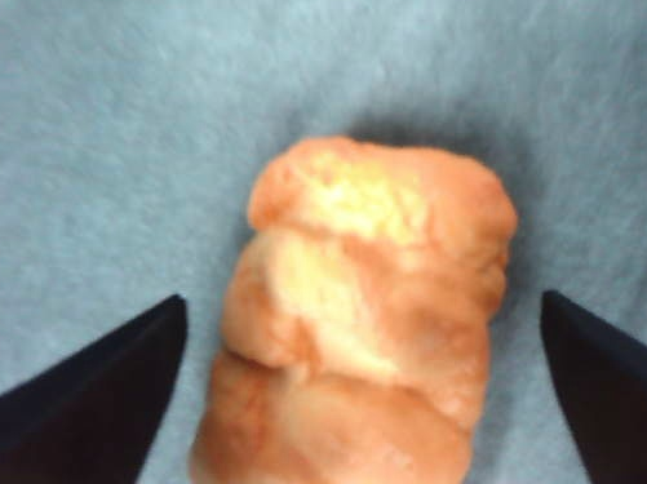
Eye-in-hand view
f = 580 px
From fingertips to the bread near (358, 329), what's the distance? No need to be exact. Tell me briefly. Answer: Roughly 2 centimetres.
